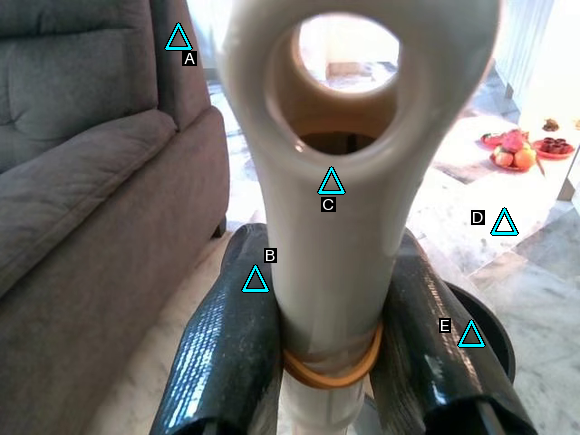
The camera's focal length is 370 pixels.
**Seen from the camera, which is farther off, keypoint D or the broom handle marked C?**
keypoint D

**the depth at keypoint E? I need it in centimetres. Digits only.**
6.1

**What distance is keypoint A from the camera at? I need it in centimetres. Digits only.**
89.9

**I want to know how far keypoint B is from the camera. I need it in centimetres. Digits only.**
6.7

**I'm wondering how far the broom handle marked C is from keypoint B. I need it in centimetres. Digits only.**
2.3

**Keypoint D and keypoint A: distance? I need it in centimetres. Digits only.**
111.8

